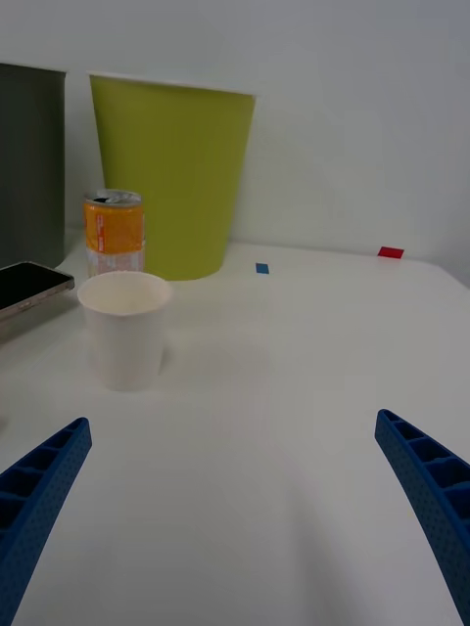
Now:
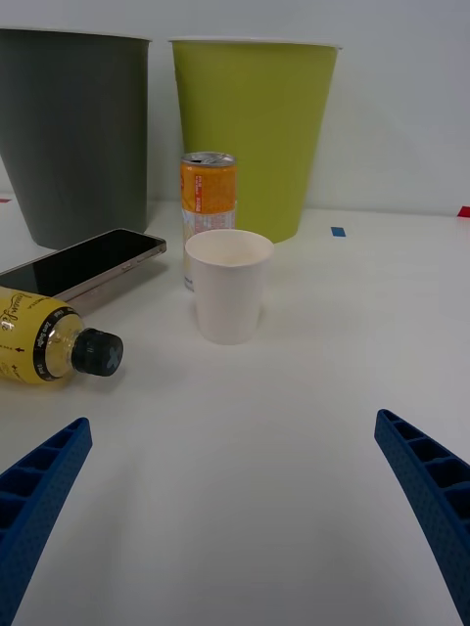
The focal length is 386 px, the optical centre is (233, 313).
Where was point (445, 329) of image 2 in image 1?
[349, 372]
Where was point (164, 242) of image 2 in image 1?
[71, 278]
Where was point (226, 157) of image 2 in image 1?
[133, 197]
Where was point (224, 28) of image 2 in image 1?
[151, 65]
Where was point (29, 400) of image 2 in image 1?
out of view
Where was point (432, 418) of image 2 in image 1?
[323, 469]
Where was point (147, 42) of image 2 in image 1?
[63, 74]
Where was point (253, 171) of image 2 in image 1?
[171, 208]
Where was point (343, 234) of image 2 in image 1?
[266, 271]
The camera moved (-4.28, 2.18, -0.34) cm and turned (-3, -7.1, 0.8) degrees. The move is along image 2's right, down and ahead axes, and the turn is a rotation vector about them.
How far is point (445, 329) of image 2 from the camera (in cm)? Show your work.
Same point in image 1: (349, 372)
Lens distortion: small
Corrected for the turn = (349, 372) rotated by (3, 7.1, -0.8) degrees = (403, 352)
Parallax in x = 403 − 445 = -42 px
Pixels from centre = 403 − 233 = 170 px
Depth = (focal length × move right − pixels from centre × move ahead) ÷ parallax = (386 × (-4.28) − 170 × (-0.34)) ÷ (-42) = (-1652.08 − (-57.8)) ÷ (-42) = -1594.28 ÷ (-42) = 38.0 cm
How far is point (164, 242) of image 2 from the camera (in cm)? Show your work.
Same point in image 1: (71, 278)
Lens distortion: small
Corrected for the turn = (71, 278) rotated by (3, 7.1, -0.8) degrees = (123, 261)
Parallax in x = 123 − 164 = -41 px
Pixels from centre = 123 − 233 = -110 px
Depth = (focal length × move right − pixels from centre × move ahead) ÷ parallax = (386 × (-4.28) − (-110) × (-0.34)) ÷ (-41) = (-1652.08 − 37.4) ÷ (-41) = -1689.48 ÷ (-41) = 41.2 cm
